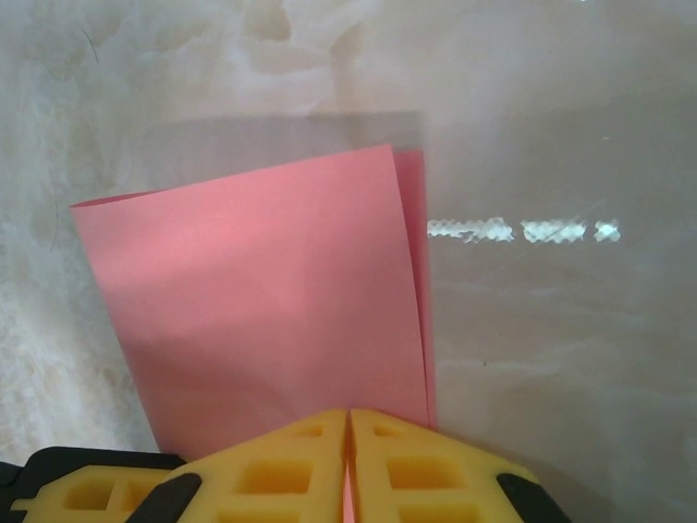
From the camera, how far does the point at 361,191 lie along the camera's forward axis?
0.269ft

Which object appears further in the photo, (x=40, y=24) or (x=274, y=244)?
(x=40, y=24)

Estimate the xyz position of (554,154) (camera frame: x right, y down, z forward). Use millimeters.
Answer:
(30, -17, 63)

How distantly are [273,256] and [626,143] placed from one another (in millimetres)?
70

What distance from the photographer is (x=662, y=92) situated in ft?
0.179

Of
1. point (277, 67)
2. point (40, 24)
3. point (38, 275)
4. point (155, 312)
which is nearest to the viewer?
point (277, 67)

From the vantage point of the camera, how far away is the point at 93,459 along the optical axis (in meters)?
0.116

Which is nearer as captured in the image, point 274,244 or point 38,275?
point 274,244

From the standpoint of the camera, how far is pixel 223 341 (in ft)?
0.369

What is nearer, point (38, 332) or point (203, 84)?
point (203, 84)

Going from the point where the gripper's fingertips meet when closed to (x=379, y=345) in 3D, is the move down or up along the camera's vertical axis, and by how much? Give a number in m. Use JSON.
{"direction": "up", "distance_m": 0.019}

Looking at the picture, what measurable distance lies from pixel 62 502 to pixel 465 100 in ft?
0.404

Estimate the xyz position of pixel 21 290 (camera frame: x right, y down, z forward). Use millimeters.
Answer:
(-164, 12, 212)

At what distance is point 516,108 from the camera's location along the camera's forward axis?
65mm

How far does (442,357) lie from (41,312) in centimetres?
20.1

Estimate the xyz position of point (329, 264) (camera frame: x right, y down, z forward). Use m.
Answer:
(-0.004, 0.000, 0.089)

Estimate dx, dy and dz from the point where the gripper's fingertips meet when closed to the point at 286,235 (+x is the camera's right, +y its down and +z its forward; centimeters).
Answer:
(-1.4, -4.2, 0.2)

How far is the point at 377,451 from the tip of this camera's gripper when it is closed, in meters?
0.024

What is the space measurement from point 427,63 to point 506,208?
0.028m

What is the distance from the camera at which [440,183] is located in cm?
7.4

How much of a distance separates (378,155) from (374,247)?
0.057ft

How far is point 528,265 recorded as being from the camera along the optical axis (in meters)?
0.067

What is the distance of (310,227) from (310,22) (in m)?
0.041

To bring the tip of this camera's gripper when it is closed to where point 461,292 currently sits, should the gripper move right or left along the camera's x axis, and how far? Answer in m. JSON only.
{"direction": "right", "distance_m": 0.019}

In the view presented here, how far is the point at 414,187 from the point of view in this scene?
3.00 inches

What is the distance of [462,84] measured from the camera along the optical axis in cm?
6.9

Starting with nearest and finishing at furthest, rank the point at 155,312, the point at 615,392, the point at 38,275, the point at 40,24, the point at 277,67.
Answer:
the point at 615,392
the point at 277,67
the point at 155,312
the point at 40,24
the point at 38,275
